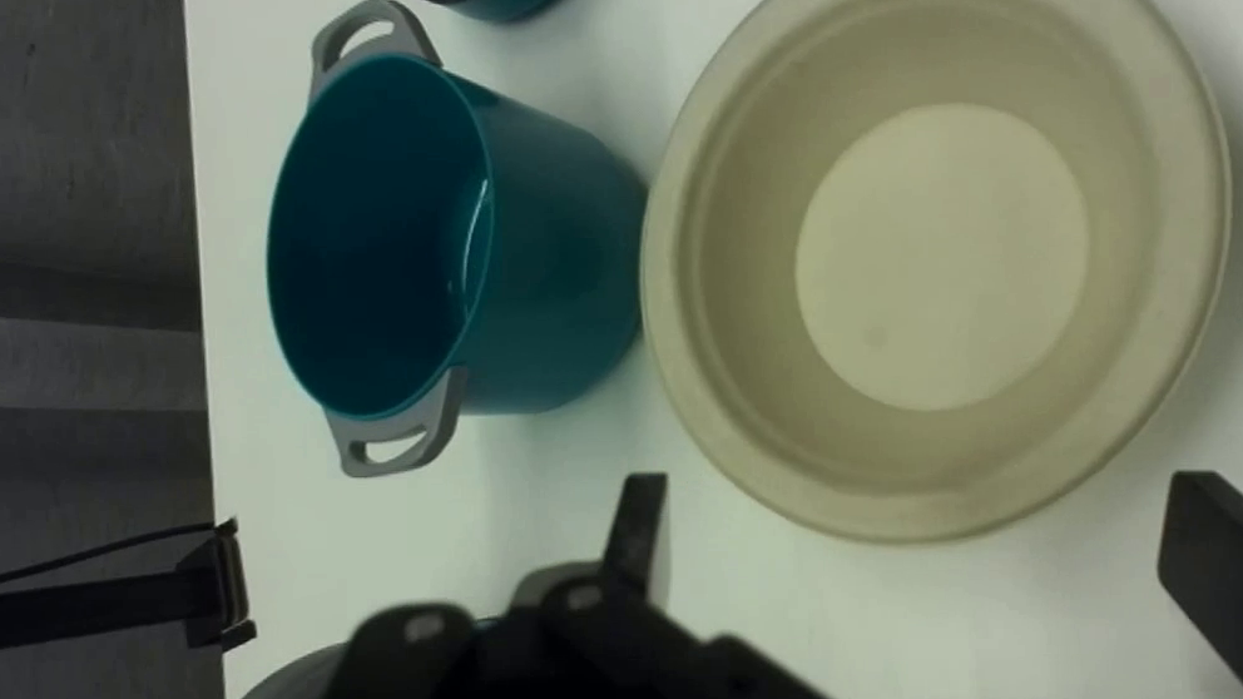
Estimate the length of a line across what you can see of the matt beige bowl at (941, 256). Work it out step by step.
Actual span ≈ 15.6 cm
Edges: (644, 239), (1226, 239)
Span in pixels = 1226 − 644 = 582 px
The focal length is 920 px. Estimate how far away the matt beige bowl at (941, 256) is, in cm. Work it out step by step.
Distance from the camera = focal length × actual span ÷ span in pixels = 920 × 15.6 ÷ 582 = 24.7 cm
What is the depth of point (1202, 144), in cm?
19.5
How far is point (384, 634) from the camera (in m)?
0.106
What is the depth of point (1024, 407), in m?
0.230
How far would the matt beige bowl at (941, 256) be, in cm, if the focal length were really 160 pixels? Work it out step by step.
Distance from the camera = focal length × actual span ÷ span in pixels = 160 × 15.6 ÷ 582 = 4.3 cm
